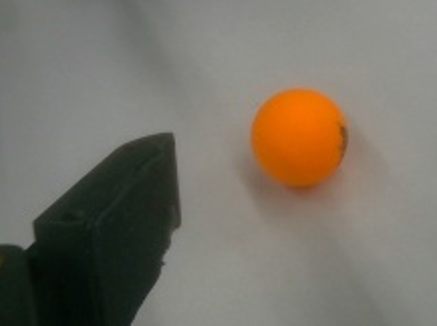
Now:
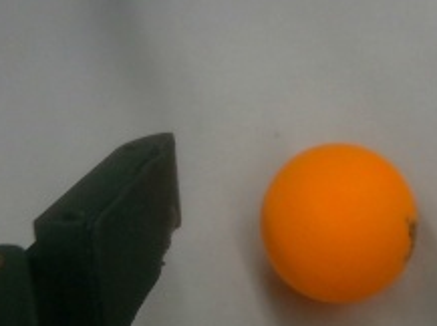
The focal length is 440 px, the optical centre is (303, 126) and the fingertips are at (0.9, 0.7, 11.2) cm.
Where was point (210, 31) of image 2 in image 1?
[206, 47]
